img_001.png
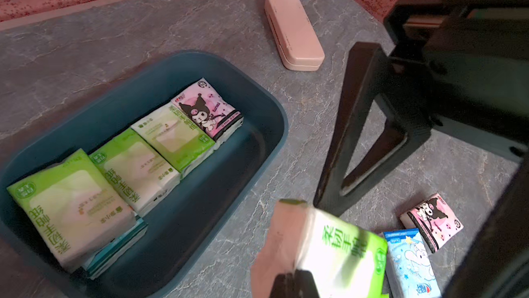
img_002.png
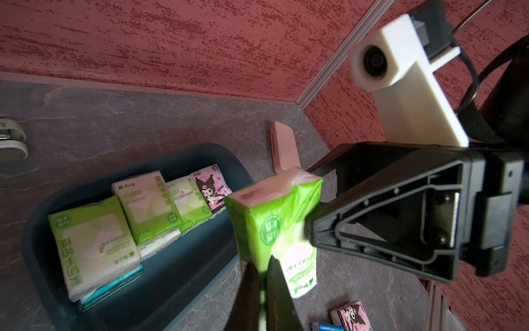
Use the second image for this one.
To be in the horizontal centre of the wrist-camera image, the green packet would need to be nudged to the right.
